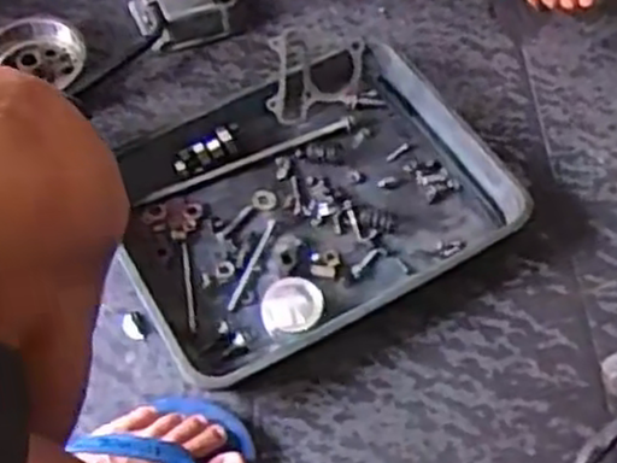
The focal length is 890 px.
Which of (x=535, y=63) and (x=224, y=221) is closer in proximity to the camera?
(x=224, y=221)

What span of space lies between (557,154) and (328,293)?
0.907 feet

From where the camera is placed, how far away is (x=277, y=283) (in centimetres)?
79.8

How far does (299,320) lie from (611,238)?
0.311 m

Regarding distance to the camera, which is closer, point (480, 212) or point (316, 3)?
point (480, 212)

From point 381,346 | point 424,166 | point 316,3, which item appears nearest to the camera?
point 381,346

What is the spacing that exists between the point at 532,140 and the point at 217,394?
0.409 meters

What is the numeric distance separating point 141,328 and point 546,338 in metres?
0.362

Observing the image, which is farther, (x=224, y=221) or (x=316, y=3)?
(x=316, y=3)

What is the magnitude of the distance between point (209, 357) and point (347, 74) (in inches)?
13.22

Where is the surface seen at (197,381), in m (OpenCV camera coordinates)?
(-0.094, 0.126, 0.757)

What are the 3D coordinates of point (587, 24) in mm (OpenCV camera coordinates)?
(306, -228, 993)

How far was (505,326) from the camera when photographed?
813 millimetres

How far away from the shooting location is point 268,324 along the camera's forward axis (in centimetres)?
79.0

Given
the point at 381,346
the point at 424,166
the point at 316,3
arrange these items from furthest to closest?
the point at 316,3 → the point at 424,166 → the point at 381,346

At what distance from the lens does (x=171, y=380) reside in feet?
2.582

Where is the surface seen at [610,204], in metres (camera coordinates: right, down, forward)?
(0.291, -0.027, 0.881)

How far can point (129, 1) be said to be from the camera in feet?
3.298

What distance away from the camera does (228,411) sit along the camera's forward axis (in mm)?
759

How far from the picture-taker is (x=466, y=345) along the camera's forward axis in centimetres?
80.0

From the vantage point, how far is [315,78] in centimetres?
93.4

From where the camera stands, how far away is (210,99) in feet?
3.076

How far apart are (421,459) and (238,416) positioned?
0.155 meters
